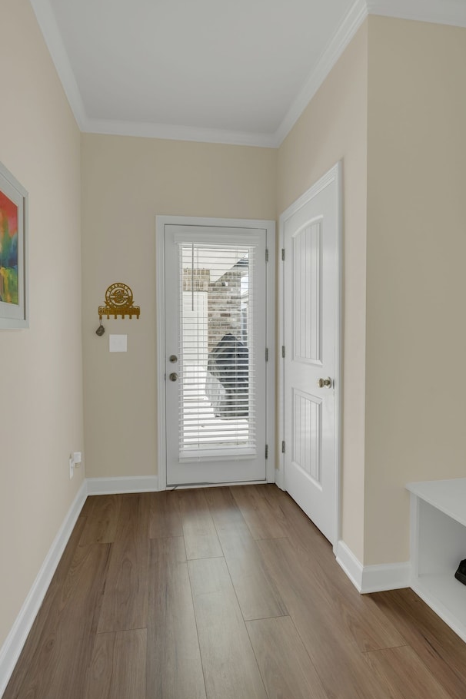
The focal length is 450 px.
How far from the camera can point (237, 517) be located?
9.55 feet

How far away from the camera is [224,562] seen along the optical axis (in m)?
2.35

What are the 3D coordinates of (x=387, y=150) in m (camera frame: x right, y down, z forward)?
(0.71, -0.90, 2.03)

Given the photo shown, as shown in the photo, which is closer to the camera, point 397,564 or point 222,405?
point 397,564

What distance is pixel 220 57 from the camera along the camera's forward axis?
250 cm

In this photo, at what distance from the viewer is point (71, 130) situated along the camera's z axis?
9.66 ft

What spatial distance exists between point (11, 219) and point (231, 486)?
8.29 ft

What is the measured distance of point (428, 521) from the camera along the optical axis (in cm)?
208

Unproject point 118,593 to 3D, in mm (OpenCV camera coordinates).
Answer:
(-536, 1139, 2075)

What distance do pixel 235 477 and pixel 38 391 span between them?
1.88 meters

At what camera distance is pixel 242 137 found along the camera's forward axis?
3405 millimetres

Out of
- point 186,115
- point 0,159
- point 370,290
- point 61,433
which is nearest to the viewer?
point 0,159

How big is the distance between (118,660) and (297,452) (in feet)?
5.64

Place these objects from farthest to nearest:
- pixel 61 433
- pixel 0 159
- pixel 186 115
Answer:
pixel 186 115 → pixel 61 433 → pixel 0 159

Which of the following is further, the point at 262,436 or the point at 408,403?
the point at 262,436

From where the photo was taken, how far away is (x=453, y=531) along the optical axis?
2118mm

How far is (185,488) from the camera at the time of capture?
3.43 meters

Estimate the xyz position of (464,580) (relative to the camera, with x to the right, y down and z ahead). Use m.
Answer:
(1.06, 1.06, 2.03)

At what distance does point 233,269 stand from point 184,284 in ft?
1.28

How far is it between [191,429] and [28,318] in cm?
178

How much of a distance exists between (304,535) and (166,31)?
9.36ft

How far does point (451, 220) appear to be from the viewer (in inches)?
82.6
